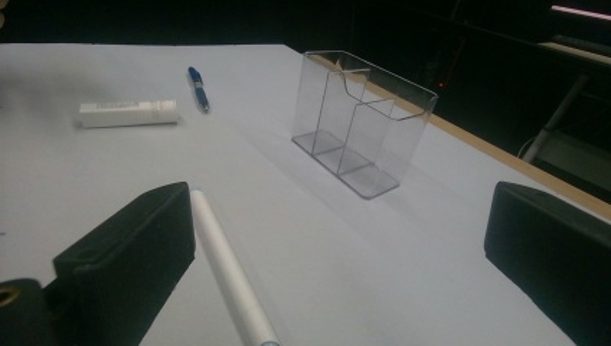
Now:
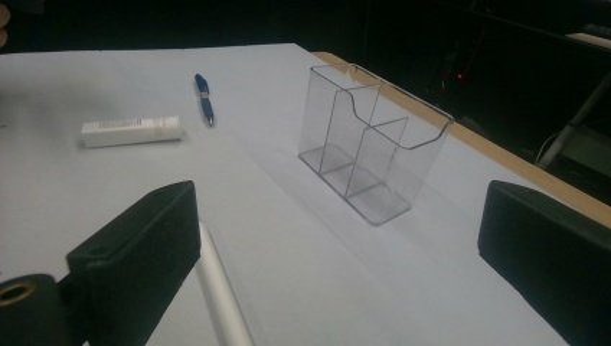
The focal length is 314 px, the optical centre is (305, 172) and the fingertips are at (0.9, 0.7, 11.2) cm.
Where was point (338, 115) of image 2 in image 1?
[329, 100]
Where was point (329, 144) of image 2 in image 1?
[320, 131]
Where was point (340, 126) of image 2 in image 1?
[331, 113]
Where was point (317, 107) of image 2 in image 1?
[310, 91]
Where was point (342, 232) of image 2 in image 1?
[335, 206]
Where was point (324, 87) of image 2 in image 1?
[317, 71]
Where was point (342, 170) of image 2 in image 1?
[333, 152]
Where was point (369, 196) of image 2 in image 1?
[360, 174]
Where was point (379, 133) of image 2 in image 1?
[370, 107]
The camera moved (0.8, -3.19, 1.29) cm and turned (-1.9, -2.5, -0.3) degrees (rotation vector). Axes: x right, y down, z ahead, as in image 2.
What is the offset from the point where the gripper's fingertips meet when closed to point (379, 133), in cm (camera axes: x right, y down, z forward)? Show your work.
Same point in image 1: (370, 107)
Lens distortion: small
With the camera's turn undone = (370, 107) rotated by (1.9, 2.5, 0.3) degrees = (385, 96)
Parallax in y = 96 − 133 = -37 px
Pixels from centre = 96 − 172 = -76 px
Depth = (focal length × move down − pixels from centre × move ahead) ÷ parallax = (314 × (-3.19) − (-76) × 1.29) ÷ (-37) = (-1001.66 − (-98.04)) ÷ (-37) = -903.62 ÷ (-37) = 24.4 cm
Right of the camera = (x − centre x) × depth ÷ focal length = (379 − 305) × 24.4 ÷ 314 = 5.8 cm
Down from the camera = (y − centre y) × depth ÷ focal length = (133 − 172) × 24.4 ÷ 314 = -3.0 cm
From the fingertips = (right, down, depth) − fingertips = (5.8, -3.0, 24.4) − (0.9, 0.7, 11.2) = (4.9, -3.7, 13.2) cm
Would the fingertips close on that exact spot? no
